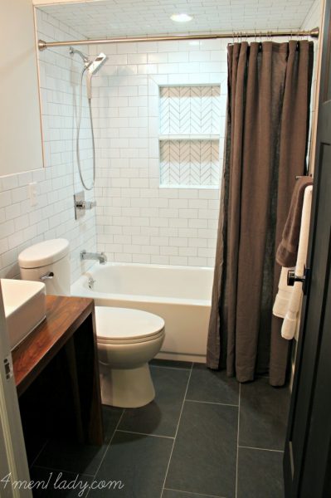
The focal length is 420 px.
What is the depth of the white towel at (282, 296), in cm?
218.6
